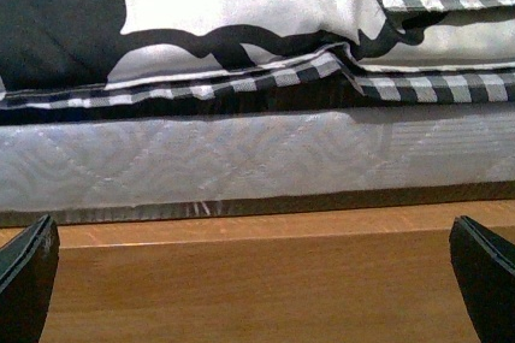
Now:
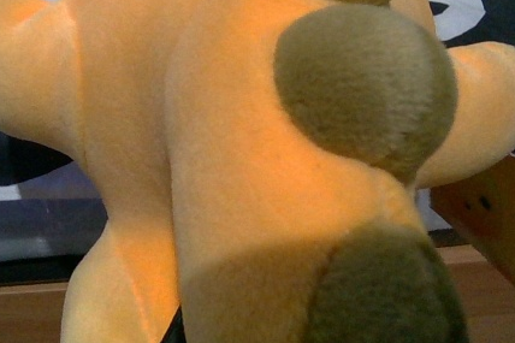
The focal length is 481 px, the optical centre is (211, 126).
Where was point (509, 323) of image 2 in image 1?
on the gripper
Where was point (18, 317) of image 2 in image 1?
on the gripper
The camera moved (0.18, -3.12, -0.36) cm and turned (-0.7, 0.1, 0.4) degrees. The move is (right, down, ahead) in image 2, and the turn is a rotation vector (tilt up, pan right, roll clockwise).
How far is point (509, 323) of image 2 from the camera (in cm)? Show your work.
In image 1: it moves with the camera, so can't triangulate
Estimated depth ≈ 7.3 cm
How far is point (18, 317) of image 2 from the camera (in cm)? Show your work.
In image 1: it moves with the camera, so can't triangulate
Estimated depth ≈ 6.9 cm
